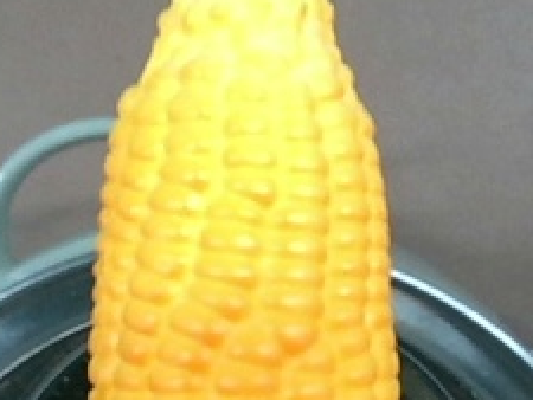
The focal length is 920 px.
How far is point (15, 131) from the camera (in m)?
0.36
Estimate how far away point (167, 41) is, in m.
0.13
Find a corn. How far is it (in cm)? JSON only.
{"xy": [245, 375], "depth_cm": 11.8}
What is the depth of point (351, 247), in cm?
12.4
